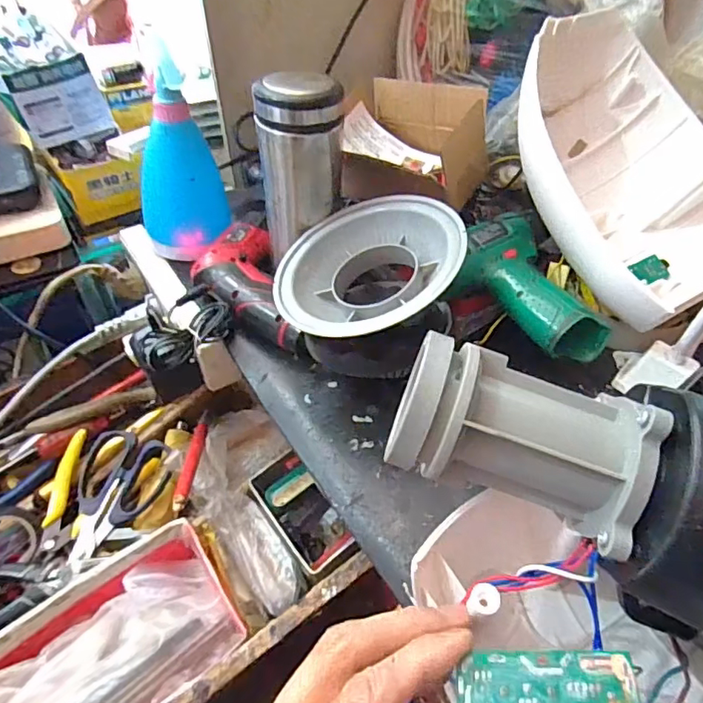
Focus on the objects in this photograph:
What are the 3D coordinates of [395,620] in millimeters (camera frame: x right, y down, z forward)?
(20, 112, 235)

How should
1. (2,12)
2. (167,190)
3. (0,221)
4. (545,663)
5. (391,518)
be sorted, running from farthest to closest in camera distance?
(2,12) → (0,221) → (167,190) → (391,518) → (545,663)

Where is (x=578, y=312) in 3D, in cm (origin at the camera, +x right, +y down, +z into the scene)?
(18.0, -3.1, 41.6)

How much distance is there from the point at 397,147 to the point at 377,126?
0.030 meters

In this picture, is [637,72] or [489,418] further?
[637,72]

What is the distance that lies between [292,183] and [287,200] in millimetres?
17

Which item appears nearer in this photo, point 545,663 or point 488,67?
point 545,663

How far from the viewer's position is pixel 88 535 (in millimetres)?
523

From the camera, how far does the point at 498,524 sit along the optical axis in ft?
1.069

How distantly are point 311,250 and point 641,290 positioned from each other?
10.19 inches

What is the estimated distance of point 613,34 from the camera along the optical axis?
1.484 feet

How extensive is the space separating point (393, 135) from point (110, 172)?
0.310 metres

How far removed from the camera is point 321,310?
43.7cm

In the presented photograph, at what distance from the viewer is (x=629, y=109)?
483 millimetres

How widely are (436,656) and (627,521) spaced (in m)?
0.098

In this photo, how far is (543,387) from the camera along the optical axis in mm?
265

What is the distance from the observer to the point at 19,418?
21.09 inches

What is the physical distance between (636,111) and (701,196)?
0.329ft

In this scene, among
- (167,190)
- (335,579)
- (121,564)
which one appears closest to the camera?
(335,579)

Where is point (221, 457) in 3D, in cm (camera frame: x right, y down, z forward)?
(-12.0, 9.8, 53.6)

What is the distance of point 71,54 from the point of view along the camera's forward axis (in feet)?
1.846

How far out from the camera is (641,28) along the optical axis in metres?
0.445

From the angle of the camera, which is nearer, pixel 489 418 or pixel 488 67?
pixel 489 418
